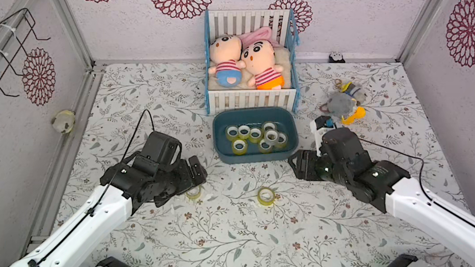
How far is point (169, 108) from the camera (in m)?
1.110
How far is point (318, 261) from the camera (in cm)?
80.9
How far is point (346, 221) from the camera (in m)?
0.869
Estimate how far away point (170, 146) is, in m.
0.656
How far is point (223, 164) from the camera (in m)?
0.974
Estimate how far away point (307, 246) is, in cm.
82.9
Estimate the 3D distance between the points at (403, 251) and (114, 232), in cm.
73.0
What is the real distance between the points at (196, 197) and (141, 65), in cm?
56.1
